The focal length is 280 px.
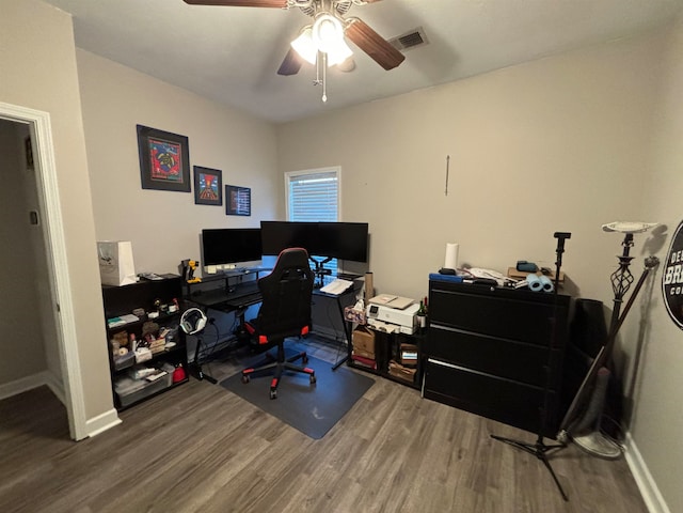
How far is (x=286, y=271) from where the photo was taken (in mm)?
2268

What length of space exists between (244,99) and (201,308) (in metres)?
2.16

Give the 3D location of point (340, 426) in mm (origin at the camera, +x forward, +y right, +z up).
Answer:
(2035, -4, -1245)

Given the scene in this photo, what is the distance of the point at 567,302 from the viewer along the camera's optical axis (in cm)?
181

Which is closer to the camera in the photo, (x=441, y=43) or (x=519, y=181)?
(x=441, y=43)

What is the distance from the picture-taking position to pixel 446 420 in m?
2.11

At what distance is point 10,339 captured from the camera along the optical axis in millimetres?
2320

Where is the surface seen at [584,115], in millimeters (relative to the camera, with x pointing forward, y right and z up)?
(2023, 1766, 1021)

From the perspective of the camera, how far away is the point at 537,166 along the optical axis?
2.21 m

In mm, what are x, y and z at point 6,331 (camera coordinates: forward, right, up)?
(2309, -2776, -624)

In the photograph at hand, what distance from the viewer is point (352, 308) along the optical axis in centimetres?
278

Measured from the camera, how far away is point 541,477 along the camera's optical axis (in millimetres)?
1638

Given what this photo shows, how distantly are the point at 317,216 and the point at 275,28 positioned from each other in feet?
6.57

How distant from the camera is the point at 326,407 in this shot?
7.32ft

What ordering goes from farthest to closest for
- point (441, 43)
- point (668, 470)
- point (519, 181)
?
1. point (519, 181)
2. point (441, 43)
3. point (668, 470)

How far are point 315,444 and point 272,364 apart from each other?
0.98 m

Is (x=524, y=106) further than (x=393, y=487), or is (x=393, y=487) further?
(x=524, y=106)

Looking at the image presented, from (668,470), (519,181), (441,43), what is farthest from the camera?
(519,181)

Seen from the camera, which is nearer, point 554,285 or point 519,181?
point 554,285

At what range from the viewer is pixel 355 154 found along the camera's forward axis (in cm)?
307

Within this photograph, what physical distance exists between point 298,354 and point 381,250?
146cm

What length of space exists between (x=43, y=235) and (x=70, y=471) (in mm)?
1457

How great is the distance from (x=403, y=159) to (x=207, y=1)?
1993mm
